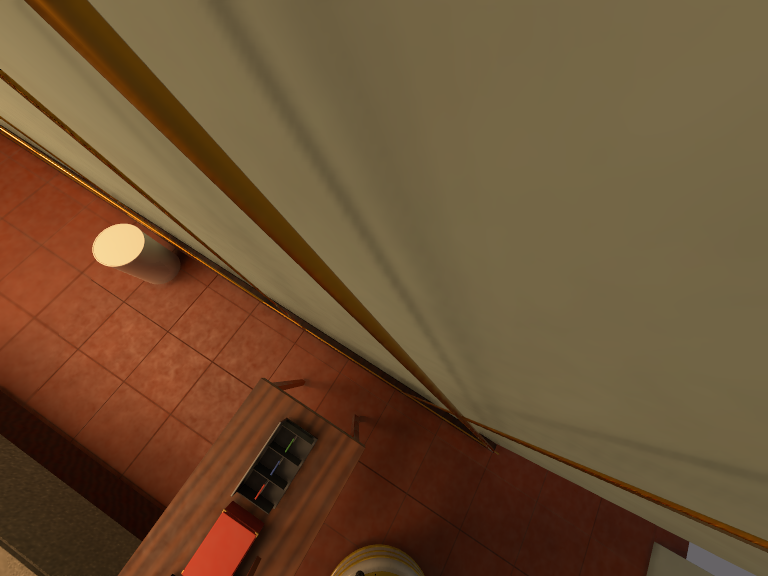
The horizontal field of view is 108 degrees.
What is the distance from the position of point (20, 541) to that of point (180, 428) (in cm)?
66.6

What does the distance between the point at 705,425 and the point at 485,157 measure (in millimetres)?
257

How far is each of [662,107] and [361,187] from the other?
144 millimetres

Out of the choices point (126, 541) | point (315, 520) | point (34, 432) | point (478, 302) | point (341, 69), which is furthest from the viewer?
point (34, 432)

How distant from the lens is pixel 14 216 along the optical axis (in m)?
1.928

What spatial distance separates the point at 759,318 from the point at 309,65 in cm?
21.5

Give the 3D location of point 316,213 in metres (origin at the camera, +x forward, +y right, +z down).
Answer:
(0.264, -0.063, -0.070)

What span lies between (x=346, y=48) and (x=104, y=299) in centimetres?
249.5

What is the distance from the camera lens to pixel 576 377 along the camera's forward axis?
0.254 meters

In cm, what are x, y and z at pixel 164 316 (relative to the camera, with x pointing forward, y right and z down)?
(183.0, -143.1, 18.6)

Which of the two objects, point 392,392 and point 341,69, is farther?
point 392,392

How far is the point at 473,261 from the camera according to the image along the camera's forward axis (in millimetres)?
188

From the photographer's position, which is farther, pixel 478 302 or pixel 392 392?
pixel 392 392

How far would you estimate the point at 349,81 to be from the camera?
122mm

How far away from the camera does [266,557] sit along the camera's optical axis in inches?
35.05

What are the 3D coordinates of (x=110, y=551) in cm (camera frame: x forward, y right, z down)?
(114.6, -111.7, 107.6)

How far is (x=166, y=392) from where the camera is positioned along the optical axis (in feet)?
5.593

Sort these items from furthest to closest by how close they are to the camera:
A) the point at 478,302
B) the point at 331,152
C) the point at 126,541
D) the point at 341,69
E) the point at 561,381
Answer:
the point at 126,541 → the point at 561,381 → the point at 478,302 → the point at 331,152 → the point at 341,69

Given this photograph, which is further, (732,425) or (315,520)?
(315,520)

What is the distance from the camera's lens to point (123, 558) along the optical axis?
3.777ft

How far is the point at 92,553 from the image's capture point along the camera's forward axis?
3.615ft

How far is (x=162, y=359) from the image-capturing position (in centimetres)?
175.5

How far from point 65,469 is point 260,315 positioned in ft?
3.743
